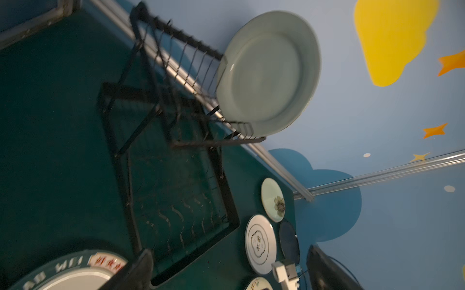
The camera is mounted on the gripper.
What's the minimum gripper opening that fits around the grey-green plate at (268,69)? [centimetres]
About 21.3 centimetres.
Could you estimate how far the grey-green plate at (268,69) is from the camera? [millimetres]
Approximately 342 millimetres.
